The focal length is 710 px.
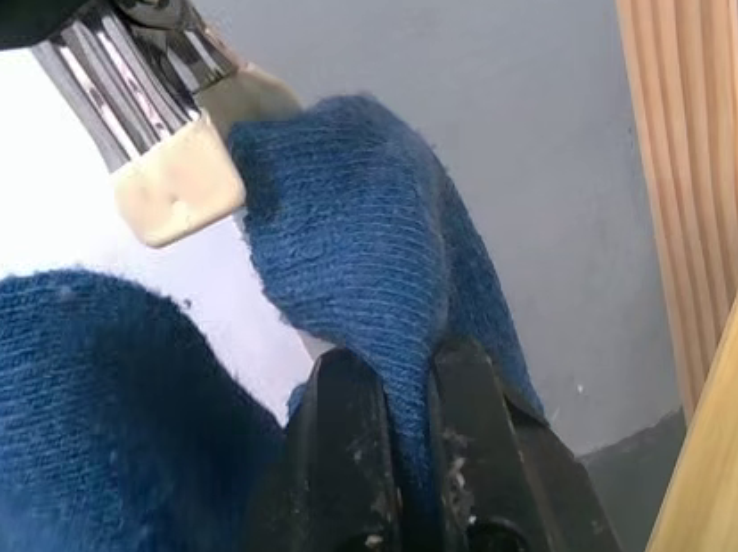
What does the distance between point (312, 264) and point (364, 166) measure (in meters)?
0.016

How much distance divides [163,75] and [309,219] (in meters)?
0.025

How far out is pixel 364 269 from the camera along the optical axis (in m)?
0.089

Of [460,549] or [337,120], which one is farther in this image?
[337,120]

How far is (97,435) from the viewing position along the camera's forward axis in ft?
0.258

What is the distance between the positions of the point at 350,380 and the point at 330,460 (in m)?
0.014

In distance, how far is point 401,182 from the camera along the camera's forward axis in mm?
97

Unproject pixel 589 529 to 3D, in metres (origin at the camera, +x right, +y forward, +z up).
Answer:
(0.020, 0.064, -0.024)

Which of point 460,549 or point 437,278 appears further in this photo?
point 437,278

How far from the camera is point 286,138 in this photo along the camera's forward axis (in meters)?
0.093

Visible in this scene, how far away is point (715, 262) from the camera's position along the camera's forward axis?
32.9cm

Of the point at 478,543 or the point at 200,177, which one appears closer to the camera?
the point at 478,543

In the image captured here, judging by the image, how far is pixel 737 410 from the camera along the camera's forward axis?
0.241 meters

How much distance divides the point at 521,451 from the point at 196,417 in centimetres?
4.3

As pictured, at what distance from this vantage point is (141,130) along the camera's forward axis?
0.088 meters

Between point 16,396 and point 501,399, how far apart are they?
0.053 m

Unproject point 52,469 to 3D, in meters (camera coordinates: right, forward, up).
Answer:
(-0.036, 0.077, -0.022)

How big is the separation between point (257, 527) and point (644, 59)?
0.282m

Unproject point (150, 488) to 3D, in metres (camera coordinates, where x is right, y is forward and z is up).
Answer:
(-0.026, 0.082, -0.025)

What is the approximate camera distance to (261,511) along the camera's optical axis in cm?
6.8

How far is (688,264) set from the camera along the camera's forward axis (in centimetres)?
33.7
